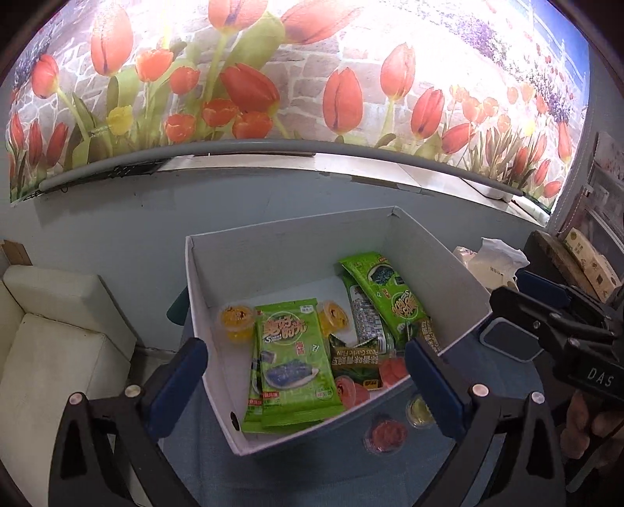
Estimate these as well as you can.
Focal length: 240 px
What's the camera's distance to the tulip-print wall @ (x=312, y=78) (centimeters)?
24.7 cm
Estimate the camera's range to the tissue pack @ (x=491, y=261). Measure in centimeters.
30.1 cm
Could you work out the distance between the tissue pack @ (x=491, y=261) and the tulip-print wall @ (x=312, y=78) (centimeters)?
37.8 cm
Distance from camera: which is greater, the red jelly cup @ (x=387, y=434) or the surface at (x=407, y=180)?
the surface at (x=407, y=180)
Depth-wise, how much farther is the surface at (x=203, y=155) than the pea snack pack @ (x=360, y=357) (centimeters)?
12.7 cm
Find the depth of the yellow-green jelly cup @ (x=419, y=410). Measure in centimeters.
22.0 cm
